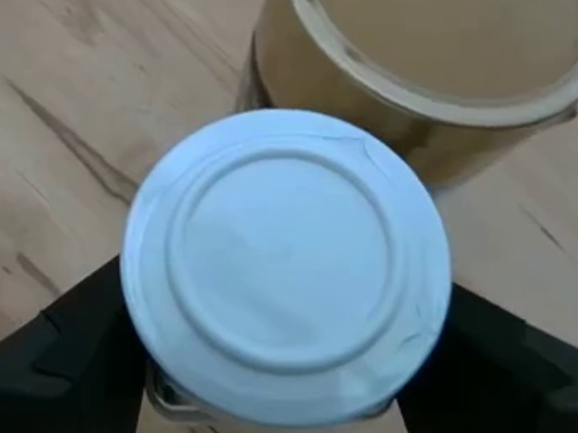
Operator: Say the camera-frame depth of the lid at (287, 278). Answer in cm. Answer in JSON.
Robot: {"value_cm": 7.2}
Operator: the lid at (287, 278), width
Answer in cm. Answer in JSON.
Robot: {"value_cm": 4.4}
